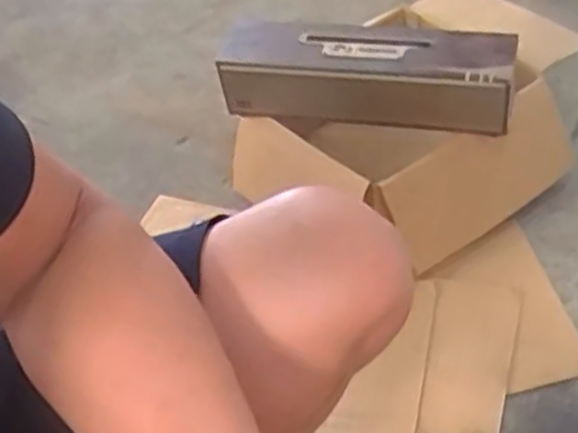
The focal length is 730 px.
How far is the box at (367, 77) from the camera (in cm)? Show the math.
Edge pixels: (215, 60), (514, 83)
Physical span ≈ 39.8 cm
Apparent span = sqrt((514 - 215)^2 + (83 - 60)^2) = 300 px
Depth = focal length * physical span / apparent span = 730 * 39.8 / 300 = 96.8 cm
